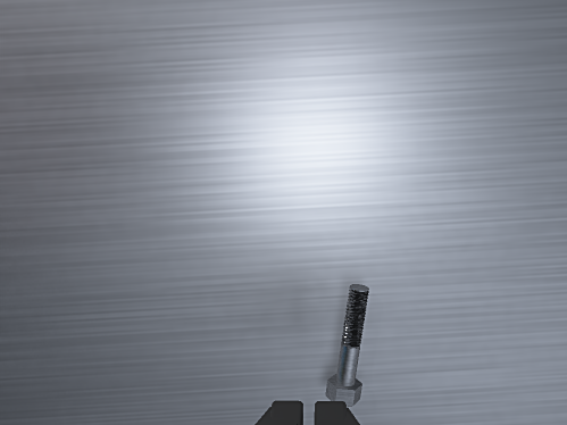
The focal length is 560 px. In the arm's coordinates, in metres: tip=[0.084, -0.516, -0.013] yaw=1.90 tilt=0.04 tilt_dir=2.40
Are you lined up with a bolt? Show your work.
Bolt: at (350, 349)
Going straight down, the gripper lands at: (308, 357)
Offset right in the picture ≈ 0.012 m
Offset up in the picture ≈ 0.005 m
Picture right, in the arm's axes = (cos(yaw), sin(yaw)) = (cos(1.90), sin(1.90)) = (-0.323, 0.946)
Picture up, in the arm's axes = (-sin(yaw), cos(yaw)) = (-0.946, -0.323)
Move = offset right · picture right + offset up · picture up = 0.012 · (-0.323, 0.946) + 0.005 · (-0.946, -0.323) = (-0.009, 0.010) m
Goal = tip + move = (0.084, -0.516) + (-0.009, 0.010) = (0.075, -0.506) m
Length of the move = √((-0.009)² + 0.010²) = 0.013 m
Lined up (within 0.02 m)? 0.013 < 0.02, so yes
